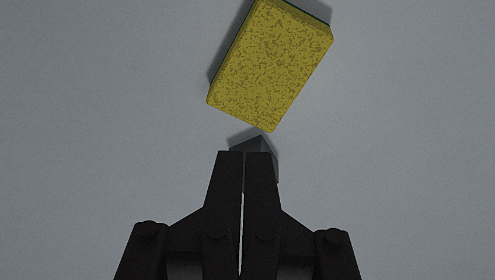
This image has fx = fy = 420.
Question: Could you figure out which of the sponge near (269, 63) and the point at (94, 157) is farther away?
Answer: point at (94, 157)

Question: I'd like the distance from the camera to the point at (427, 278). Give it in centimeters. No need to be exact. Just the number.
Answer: 57

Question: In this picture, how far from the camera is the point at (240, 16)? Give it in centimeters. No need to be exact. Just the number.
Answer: 38

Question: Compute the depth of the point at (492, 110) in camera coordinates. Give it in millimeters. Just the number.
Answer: 420

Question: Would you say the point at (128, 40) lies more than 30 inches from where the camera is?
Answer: No

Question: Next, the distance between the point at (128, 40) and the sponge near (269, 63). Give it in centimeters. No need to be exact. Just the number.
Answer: 14

